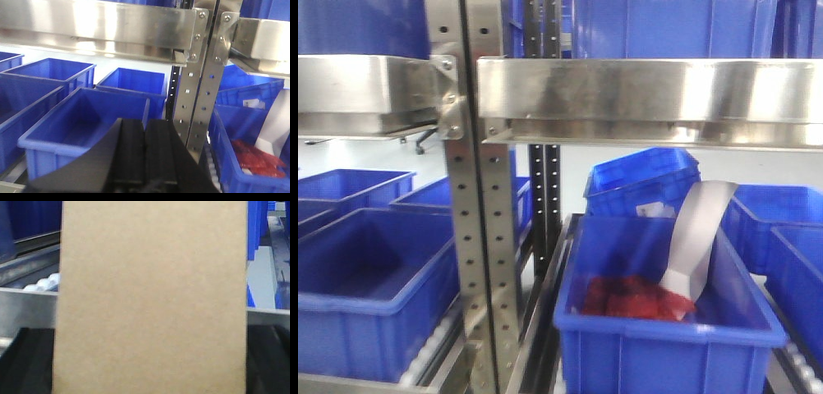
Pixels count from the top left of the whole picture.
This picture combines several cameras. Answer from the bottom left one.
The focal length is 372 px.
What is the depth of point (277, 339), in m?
0.102
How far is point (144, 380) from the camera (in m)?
0.093
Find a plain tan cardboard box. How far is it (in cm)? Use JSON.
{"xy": [154, 231], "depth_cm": 9.4}
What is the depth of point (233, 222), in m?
0.094
